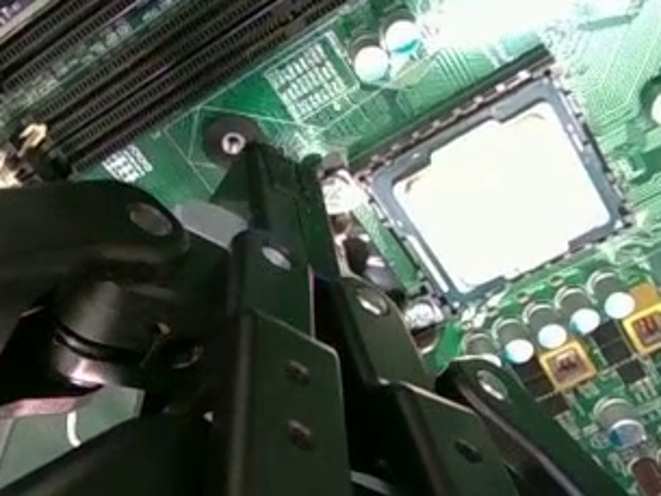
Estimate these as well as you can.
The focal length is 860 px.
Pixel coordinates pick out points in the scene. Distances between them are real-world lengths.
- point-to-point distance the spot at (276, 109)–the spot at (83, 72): 3.8 centimeters
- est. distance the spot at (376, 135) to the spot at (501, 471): 8.7 centimeters
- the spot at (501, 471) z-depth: 9.9 centimeters
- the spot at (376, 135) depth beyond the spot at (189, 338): 6.0 centimeters
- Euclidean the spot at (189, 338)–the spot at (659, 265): 11.9 centimeters
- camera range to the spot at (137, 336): 11.0 centimeters
